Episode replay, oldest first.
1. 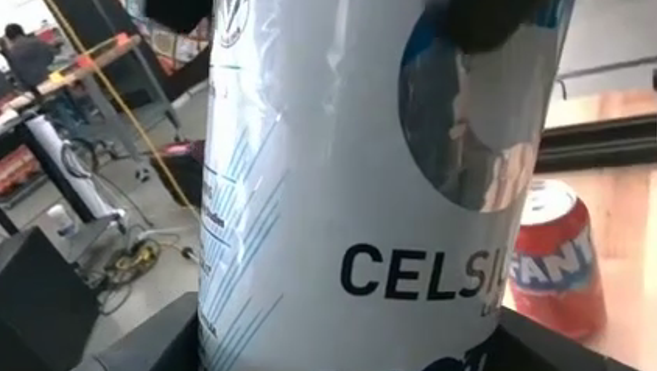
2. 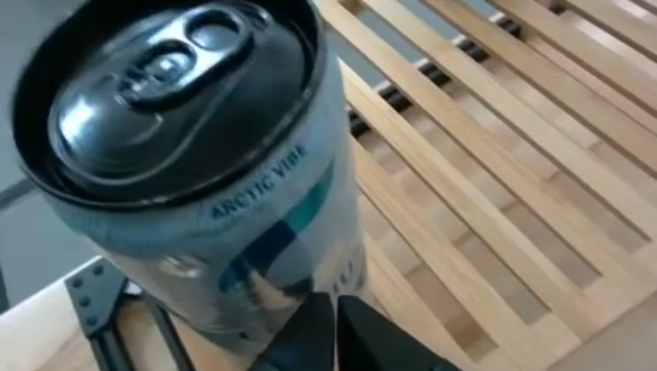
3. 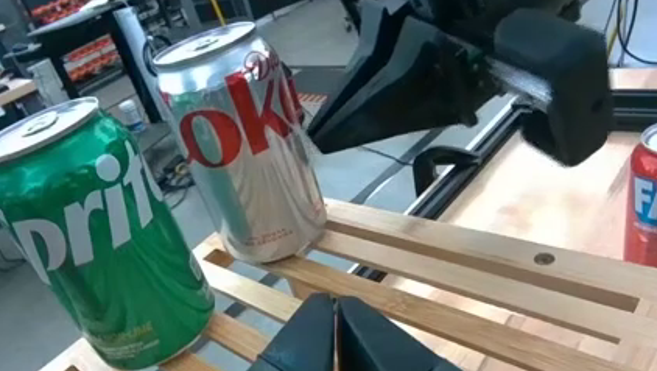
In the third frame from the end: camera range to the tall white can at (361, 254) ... 0.07 metres.
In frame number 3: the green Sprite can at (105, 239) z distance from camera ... 0.20 metres.
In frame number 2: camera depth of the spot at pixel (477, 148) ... 0.25 metres.
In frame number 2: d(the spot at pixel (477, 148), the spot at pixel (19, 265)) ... 1.63 metres.
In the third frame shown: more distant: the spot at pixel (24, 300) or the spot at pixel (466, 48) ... The spot at pixel (24, 300).
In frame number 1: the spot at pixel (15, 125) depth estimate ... 2.92 metres.
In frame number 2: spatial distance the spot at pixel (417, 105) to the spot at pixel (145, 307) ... 0.27 metres.
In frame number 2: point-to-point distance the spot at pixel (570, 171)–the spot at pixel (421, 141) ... 0.07 metres.
